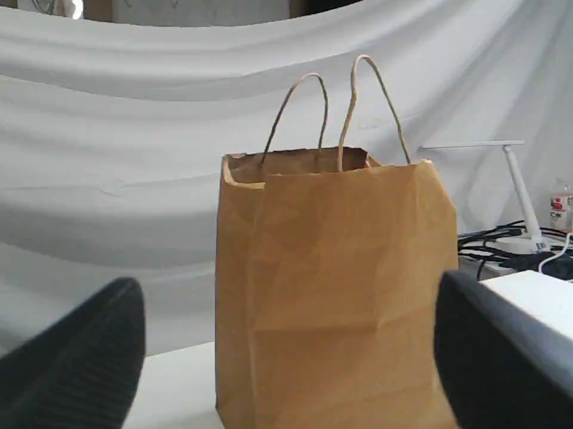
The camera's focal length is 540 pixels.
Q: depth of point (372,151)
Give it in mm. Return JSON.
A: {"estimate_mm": 1477}
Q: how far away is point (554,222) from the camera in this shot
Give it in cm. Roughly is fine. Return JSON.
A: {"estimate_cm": 186}
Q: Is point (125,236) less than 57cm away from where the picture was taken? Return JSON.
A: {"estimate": false}
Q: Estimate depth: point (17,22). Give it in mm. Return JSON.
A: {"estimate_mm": 1066}
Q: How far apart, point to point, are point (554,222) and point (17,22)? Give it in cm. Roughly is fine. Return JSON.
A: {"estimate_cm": 171}
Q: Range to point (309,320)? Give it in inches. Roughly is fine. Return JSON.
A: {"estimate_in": 17}
